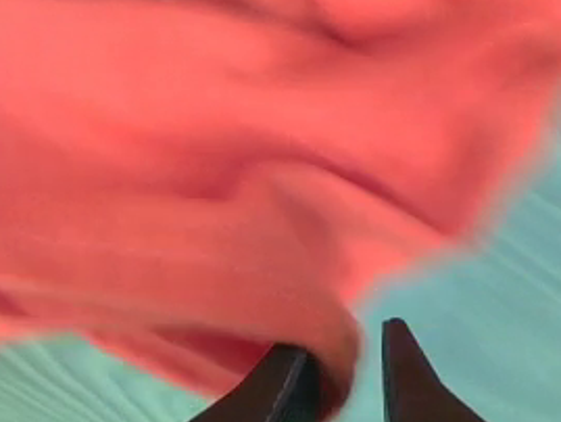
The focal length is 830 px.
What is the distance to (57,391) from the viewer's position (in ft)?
0.809

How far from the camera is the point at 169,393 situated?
0.250m

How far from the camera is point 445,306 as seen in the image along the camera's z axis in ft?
0.801

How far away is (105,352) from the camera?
0.239 metres

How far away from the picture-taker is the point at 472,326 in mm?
248

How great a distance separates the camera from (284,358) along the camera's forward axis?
12.4cm

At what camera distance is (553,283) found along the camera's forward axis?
0.798 feet
